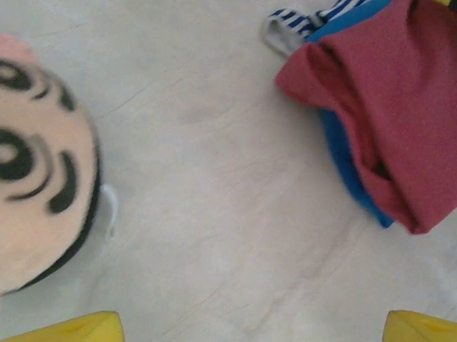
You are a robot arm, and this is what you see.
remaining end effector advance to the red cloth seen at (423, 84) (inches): 7.9
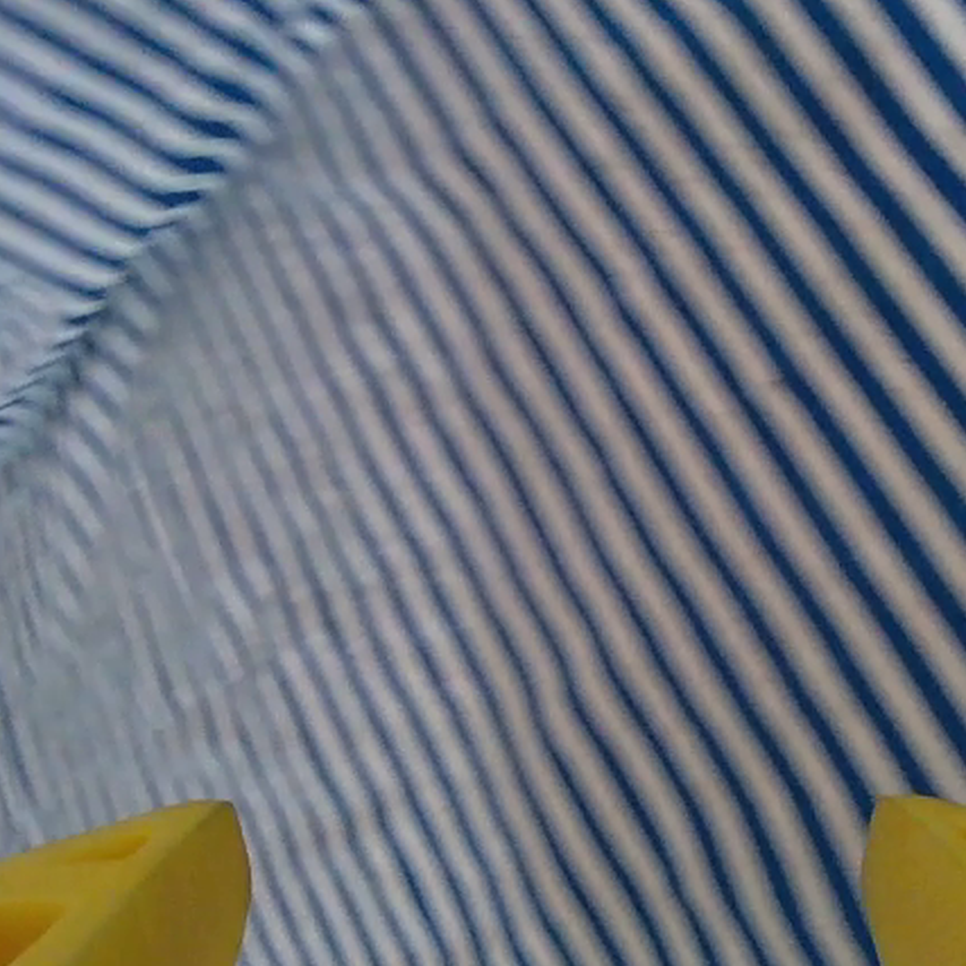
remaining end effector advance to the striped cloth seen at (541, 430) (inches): 4.0
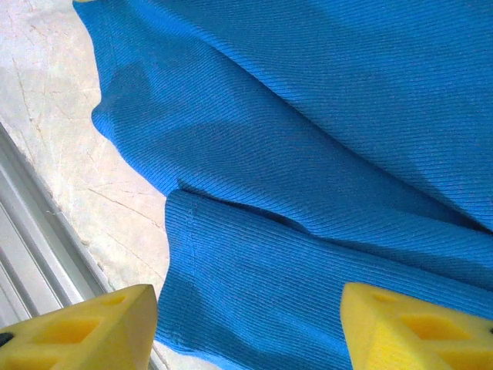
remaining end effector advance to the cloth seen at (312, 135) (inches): 2.6
